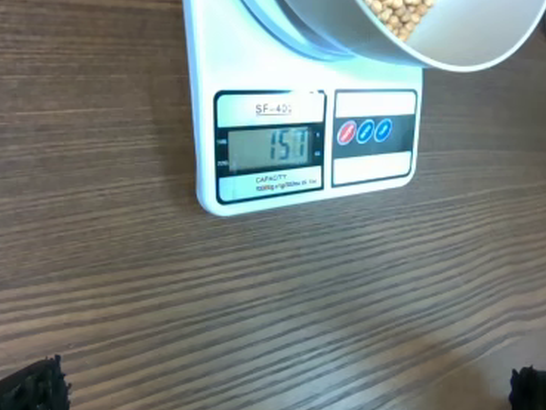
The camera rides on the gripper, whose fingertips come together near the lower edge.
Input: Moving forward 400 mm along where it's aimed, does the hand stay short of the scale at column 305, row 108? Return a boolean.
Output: false
